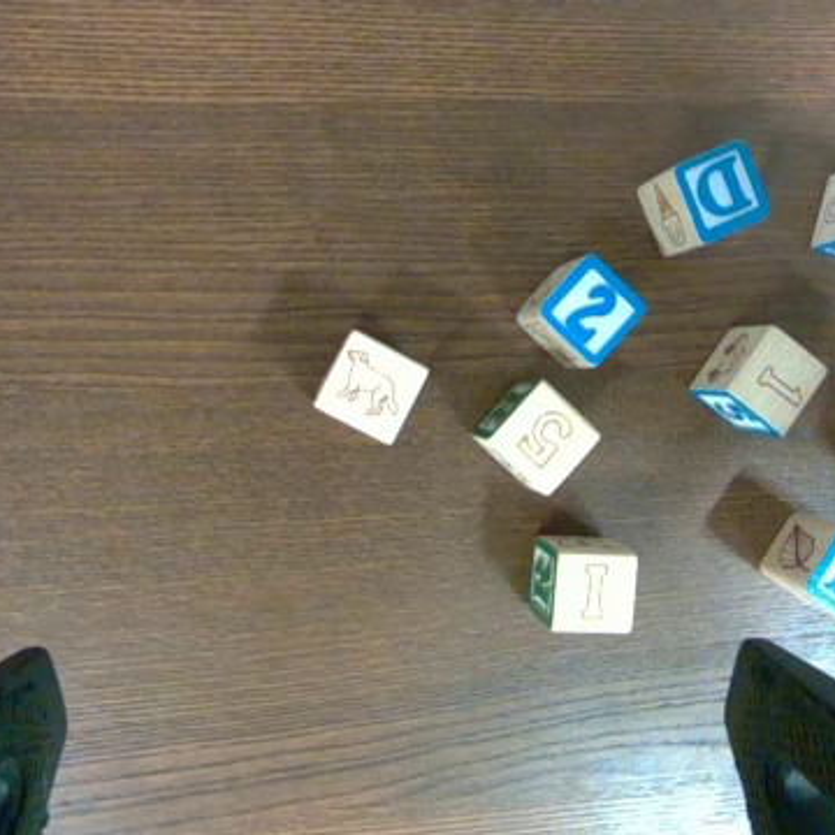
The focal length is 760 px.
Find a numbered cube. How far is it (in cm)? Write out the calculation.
Position in the image: (534, 432)
Endpoints: (505, 467), (569, 403)
Span in the image = sqrt((569 - 505)**2 + (467 - 403)**2) = 91 px
Real span ~ 3.2 cm
Distance = focal length * real span / span in the image = 760 * 3.2 / 91 = 26.7 cm
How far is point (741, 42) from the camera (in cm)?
30.2
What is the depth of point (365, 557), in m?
0.29
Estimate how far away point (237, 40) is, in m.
0.28
